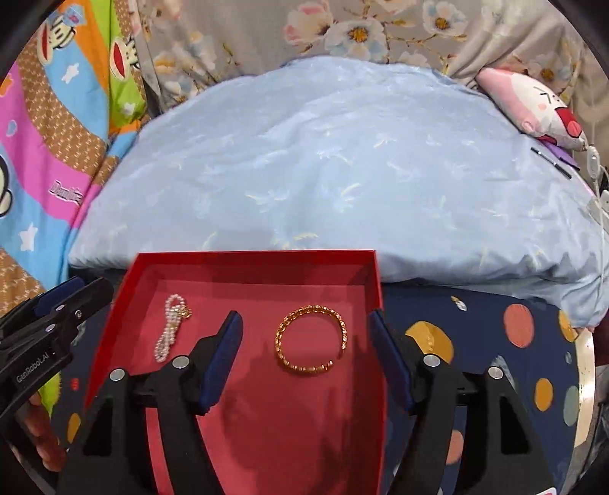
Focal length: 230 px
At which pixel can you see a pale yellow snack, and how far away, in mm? Not in frame
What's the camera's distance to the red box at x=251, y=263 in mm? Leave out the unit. 197
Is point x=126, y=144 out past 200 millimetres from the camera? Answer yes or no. Yes
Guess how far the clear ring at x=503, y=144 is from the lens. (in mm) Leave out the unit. Not in this picture
